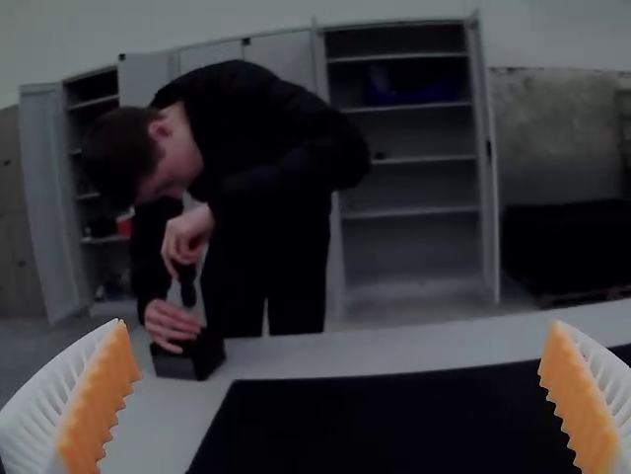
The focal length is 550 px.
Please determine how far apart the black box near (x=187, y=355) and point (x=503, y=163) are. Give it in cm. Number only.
339.2
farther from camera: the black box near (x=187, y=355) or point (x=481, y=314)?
point (x=481, y=314)
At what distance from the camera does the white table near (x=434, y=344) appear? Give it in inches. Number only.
41.1
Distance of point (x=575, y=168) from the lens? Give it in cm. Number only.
383.2
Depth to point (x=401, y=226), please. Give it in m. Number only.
3.829
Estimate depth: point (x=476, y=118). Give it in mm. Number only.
3374
